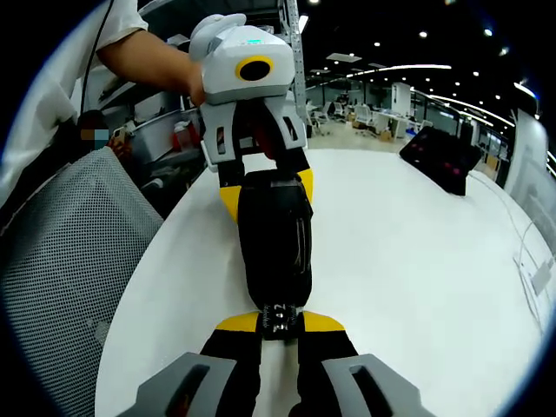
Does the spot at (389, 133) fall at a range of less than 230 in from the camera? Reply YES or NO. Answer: YES.
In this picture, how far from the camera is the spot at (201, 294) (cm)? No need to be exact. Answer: 14 cm.
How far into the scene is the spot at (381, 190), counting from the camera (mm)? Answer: 266 mm.
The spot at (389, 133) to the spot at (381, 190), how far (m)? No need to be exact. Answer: 3.96 m.
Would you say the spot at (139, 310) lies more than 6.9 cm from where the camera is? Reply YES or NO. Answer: YES.
